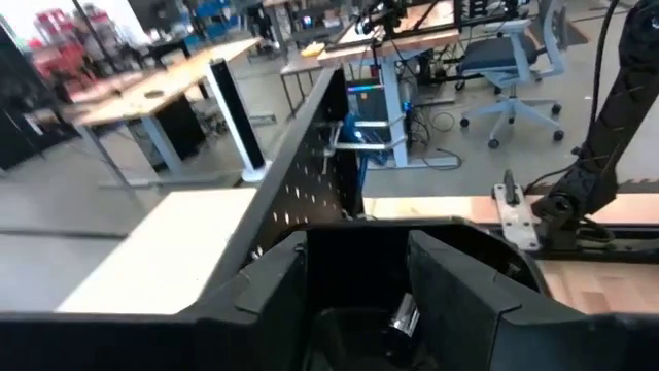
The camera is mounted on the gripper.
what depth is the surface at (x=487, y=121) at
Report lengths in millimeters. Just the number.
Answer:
2570
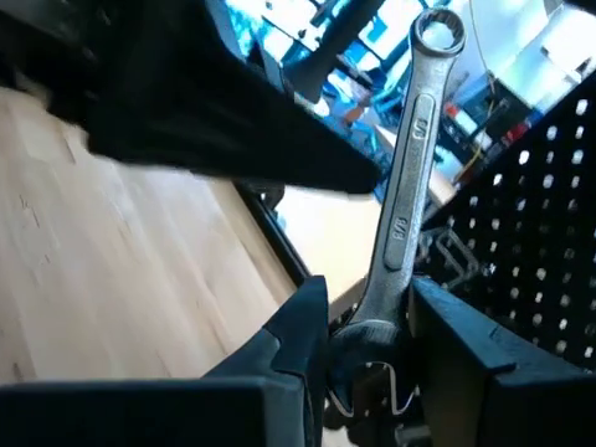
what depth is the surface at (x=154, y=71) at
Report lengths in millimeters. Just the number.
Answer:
112
